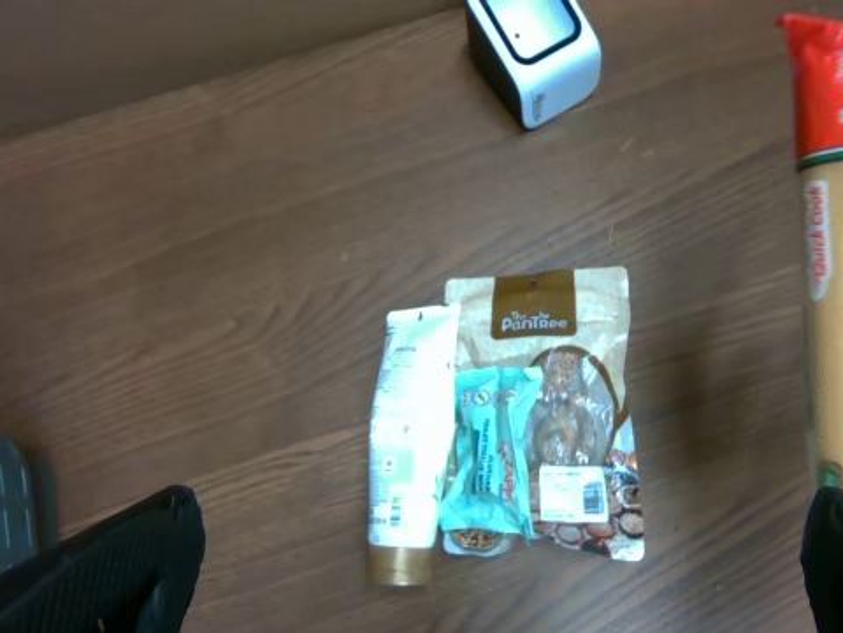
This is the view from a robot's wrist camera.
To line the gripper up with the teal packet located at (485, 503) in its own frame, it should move 0.6 cm left and 23.6 cm down.
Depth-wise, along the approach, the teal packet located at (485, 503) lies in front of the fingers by 24.7 cm.
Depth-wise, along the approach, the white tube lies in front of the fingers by 29.7 cm.
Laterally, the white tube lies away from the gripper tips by 6.4 cm left.
